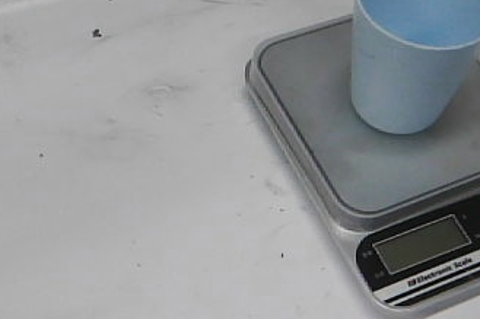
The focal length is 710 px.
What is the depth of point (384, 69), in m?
0.37
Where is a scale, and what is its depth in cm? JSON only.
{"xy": [442, 213], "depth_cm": 41.7}
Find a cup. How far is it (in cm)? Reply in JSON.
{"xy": [425, 10], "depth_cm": 40.3}
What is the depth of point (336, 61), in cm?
44.9
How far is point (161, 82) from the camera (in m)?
0.48
